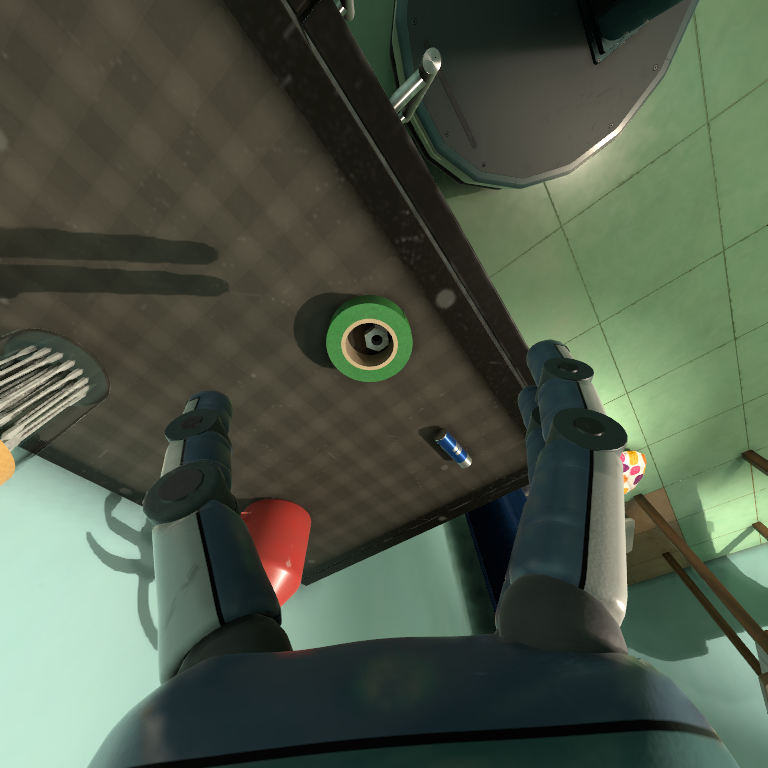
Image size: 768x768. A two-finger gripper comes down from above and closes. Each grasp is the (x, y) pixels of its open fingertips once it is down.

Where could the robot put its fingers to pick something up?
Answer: [[437, 453], [468, 436]]

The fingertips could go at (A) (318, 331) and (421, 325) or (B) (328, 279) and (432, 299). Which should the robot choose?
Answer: A

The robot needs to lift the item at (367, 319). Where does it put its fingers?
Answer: [[315, 336], [424, 336]]

